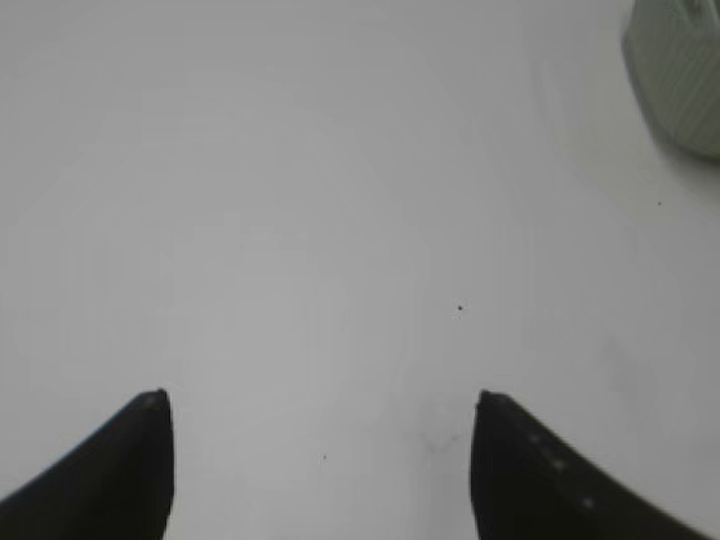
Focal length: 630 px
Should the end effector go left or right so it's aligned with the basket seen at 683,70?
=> right
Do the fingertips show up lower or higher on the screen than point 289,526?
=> higher
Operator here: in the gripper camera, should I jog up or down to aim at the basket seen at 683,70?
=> up
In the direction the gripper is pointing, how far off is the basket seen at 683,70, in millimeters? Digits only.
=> 285
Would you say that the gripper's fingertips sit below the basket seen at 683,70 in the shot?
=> yes
